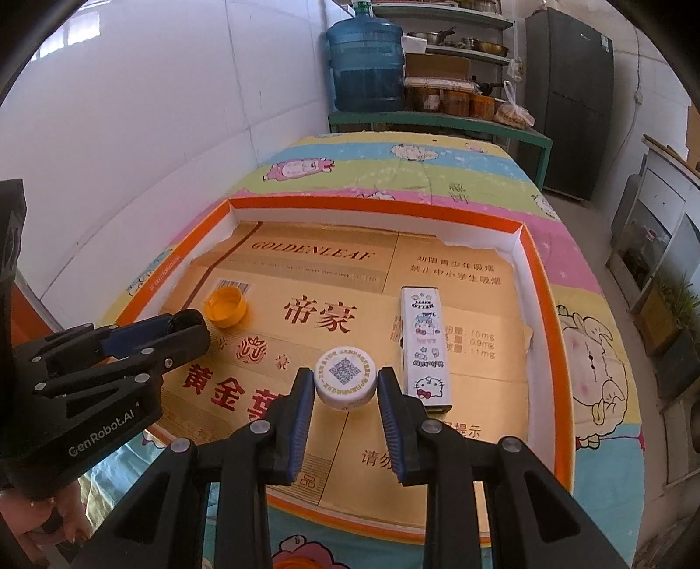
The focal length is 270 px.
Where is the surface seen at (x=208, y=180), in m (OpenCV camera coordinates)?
(-0.215, -0.195, 0.344)

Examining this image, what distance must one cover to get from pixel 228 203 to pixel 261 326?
0.17m

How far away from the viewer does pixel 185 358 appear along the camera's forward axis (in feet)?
0.43

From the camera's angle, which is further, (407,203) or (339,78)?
(339,78)

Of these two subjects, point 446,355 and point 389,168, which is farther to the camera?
point 389,168

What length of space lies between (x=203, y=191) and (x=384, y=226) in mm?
292

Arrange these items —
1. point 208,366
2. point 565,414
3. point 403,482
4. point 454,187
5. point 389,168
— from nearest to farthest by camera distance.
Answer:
point 403,482
point 565,414
point 208,366
point 454,187
point 389,168

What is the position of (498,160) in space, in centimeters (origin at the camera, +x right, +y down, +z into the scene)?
(29.1, -28.0, 40.3)

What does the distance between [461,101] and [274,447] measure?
1.07 m

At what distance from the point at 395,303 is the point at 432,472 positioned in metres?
0.12

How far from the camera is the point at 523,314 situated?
16.2 centimetres

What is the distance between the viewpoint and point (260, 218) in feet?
0.89

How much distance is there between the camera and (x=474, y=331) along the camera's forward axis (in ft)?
0.52

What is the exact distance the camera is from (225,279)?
20.5 cm

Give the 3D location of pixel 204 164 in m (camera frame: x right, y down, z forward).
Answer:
(-0.218, -0.215, 0.325)

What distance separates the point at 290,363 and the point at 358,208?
152 millimetres

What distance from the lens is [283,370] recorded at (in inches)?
6.02

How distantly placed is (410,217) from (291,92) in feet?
1.91

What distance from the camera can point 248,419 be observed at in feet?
0.44

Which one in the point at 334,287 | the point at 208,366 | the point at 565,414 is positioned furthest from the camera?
the point at 334,287

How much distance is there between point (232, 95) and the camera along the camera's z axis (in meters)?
0.33

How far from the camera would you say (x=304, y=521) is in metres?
0.10

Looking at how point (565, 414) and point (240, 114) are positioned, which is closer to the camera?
point (565, 414)
